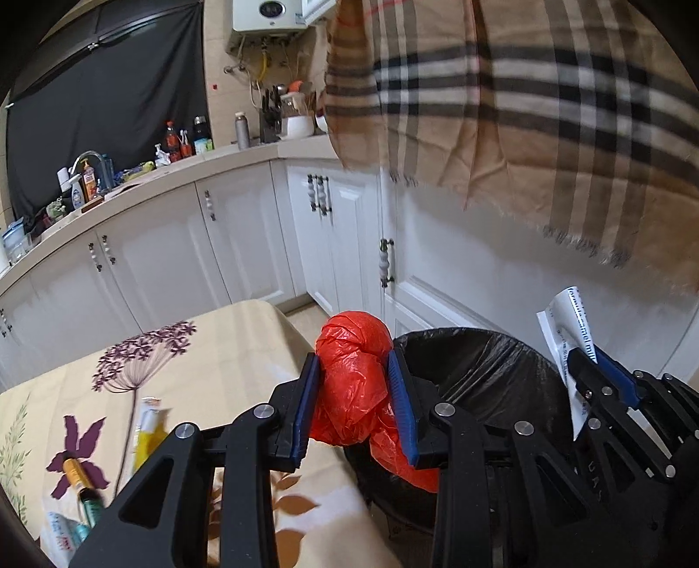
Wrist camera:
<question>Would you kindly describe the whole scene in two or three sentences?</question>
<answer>This is a kitchen with a long counter that has bottles and other items on it, and a dark covering hangs on the wall behind. In the foreground, black robotic grippers work beside a table with a plant-patterned cover and a bin with a black liner. A checked, fringed cloth hangs at the upper right.</answer>
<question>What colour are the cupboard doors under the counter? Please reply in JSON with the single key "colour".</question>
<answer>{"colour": "white"}</answer>
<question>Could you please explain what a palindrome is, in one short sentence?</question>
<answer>A palindrome is a word or phrase that reads the same forwards and backwards, such as "level".</answer>
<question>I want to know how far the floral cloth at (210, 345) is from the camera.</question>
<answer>25.2 cm</answer>
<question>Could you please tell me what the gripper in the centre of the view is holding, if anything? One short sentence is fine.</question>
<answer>It is holding a crumpled red plastic bag.</answer>
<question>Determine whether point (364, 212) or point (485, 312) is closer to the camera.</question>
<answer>point (485, 312)</answer>
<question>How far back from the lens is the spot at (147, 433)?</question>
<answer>13.5 cm</answer>
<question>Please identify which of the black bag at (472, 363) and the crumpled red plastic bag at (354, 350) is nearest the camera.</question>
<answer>the crumpled red plastic bag</answer>
